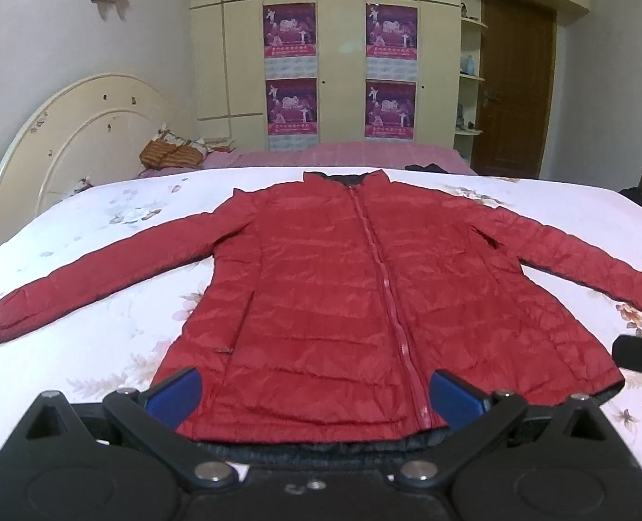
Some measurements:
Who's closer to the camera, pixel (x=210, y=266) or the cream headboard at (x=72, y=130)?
Pretty sure it's pixel (x=210, y=266).

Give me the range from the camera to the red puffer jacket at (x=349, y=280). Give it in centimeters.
That's 41.4 cm.

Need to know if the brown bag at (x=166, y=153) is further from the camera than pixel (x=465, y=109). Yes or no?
no

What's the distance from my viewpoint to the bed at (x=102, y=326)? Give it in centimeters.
36.0 cm from the camera.

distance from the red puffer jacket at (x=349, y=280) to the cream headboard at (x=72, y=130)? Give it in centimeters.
145.6 cm

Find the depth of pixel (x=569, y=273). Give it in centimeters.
Roughly 44.3 cm from the viewpoint.

